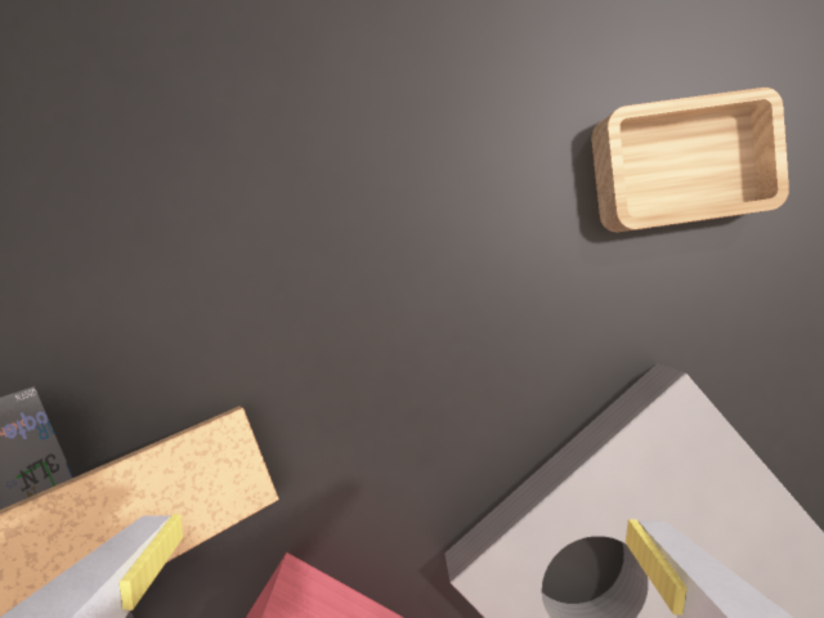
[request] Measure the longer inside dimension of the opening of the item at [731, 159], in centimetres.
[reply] about 6 centimeters
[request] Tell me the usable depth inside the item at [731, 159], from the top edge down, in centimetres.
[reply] about 1 centimeter
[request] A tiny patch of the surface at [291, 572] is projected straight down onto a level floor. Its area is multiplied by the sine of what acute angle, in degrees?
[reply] about 0 degrees
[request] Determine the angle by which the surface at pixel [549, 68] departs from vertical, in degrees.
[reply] about 90 degrees
